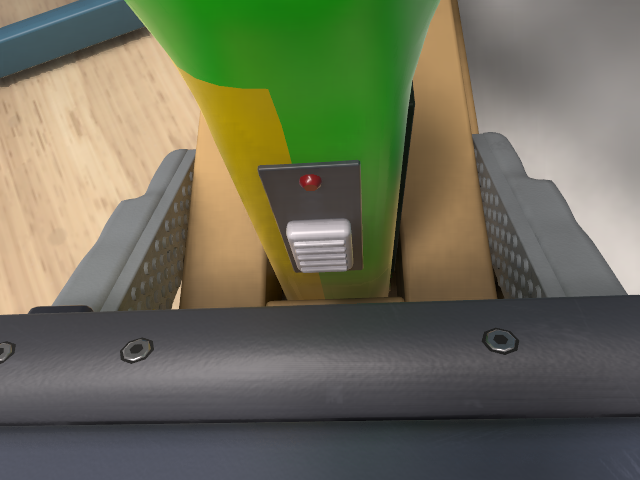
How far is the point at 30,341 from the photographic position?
0.077 metres

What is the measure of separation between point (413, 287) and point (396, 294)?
29 millimetres

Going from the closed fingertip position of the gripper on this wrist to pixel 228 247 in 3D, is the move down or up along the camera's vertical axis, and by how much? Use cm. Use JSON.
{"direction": "down", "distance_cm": 2.4}

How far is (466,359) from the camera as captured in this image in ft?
0.224

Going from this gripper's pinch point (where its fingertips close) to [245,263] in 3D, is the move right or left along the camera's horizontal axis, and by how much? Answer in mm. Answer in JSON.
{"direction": "left", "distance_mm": 24}

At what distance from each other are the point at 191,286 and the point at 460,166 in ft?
0.259

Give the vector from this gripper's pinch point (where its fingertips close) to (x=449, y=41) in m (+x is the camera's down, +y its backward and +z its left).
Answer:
(-0.040, 0.001, -0.036)

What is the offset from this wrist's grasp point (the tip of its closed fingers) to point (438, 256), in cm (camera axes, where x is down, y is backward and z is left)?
(2.6, 3.0, -2.6)

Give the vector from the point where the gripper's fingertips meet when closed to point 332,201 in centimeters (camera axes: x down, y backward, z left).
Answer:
(1.6, 7.8, 0.2)

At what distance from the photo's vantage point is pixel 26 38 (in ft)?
0.826

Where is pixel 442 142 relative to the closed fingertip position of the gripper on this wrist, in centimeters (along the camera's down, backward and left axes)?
(-0.6, 1.6, -3.0)

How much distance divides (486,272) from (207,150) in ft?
0.278

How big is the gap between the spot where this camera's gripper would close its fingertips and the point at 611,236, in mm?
112

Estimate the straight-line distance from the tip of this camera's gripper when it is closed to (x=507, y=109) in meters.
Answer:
0.103

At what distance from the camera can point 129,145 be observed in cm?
25.1

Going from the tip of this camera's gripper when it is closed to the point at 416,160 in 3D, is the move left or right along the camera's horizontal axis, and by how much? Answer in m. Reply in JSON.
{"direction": "right", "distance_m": 0.022}

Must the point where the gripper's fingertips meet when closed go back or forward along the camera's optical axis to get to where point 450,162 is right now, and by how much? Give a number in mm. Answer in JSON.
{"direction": "back", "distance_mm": 19}

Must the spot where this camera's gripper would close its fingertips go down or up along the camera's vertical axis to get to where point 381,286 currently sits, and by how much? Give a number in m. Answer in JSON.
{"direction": "down", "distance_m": 0.033}

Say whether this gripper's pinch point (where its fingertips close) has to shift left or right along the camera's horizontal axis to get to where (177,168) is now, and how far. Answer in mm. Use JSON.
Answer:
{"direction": "left", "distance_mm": 45}

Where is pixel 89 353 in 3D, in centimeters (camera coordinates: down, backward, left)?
(1.6, -7.4, 3.3)
